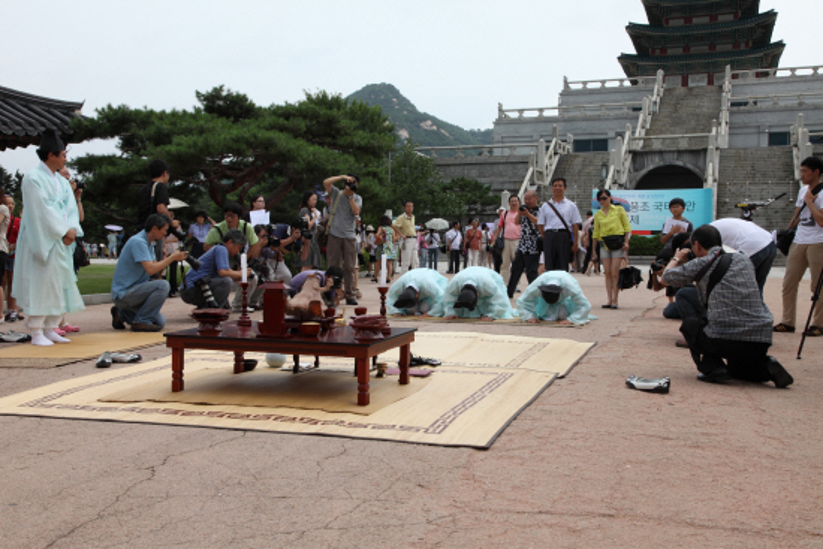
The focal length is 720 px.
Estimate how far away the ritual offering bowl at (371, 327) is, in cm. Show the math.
Edges: (350, 324), (388, 324)
True size ≈ 21.3 cm
Size in the image = 388 - 350 = 38 px
Depth = focal length · true size / size in the image = 720 · 21.3 / 38 = 403.6 cm
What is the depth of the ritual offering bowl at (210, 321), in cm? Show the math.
Edges: (191, 315), (229, 315)
True size ≈ 22.4 cm
Size in the image = 229 - 191 = 38 px
Depth = focal length · true size / size in the image = 720 · 22.4 / 38 = 424.4 cm
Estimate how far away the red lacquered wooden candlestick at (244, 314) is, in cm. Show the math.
Edges: (244, 282), (244, 327)
True size ≈ 28.5 cm
Size in the image = 327 - 282 = 45 px
Depth = focal length · true size / size in the image = 720 · 28.5 / 45 = 456.0 cm
